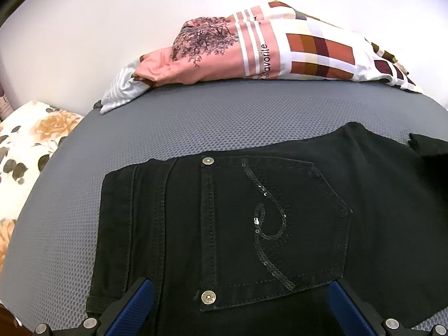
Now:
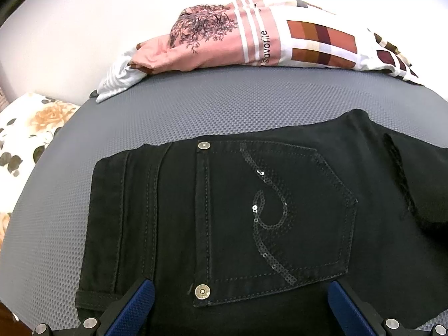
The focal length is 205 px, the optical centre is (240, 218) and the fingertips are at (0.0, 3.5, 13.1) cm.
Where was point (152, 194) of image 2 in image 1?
[160, 207]
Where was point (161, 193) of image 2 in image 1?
[168, 206]
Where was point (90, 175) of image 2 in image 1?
[97, 187]
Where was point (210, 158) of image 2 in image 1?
[214, 172]
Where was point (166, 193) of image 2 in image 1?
[173, 207]
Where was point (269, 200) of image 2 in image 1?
[269, 213]
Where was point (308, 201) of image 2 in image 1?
[305, 212]
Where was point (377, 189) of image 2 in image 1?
[371, 199]
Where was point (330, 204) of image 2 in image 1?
[326, 215]
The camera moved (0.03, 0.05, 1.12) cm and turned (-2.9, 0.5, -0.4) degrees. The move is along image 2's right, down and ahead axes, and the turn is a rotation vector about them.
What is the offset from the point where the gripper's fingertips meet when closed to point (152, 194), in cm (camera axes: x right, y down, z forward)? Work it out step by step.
In image 1: (160, 207)
Lens distortion: small
Without the rotation = (160, 207) rotated by (2.9, -0.5, 0.4) degrees = (158, 196)
Shift in x = 158 - 152 = 6 px, too small to triangulate
Depth ≈ 13.9 cm
Right of the camera ≈ -6.4 cm
Down from the camera ≈ -1.7 cm
From the fingertips = (right, down, depth) - fingertips = (-6.4, -1.7, 13.9) - (0.0, 3.5, 13.1) = (-6.4, -5.2, 0.8) cm
Would the fingertips close on that exact spot? no
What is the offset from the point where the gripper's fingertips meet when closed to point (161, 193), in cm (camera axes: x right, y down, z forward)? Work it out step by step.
In image 1: (168, 206)
Lens distortion: small
Without the rotation = (168, 206) rotated by (2.9, -0.5, 0.4) degrees = (166, 195)
Shift in x = 166 - 161 = 5 px, too small to triangulate
Depth ≈ 14.0 cm
Right of the camera ≈ -5.7 cm
Down from the camera ≈ -1.8 cm
From the fingertips = (right, down, depth) - fingertips = (-5.7, -1.8, 14.0) - (0.0, 3.5, 13.1) = (-5.7, -5.3, 0.9) cm
Would the fingertips close on that exact spot? no
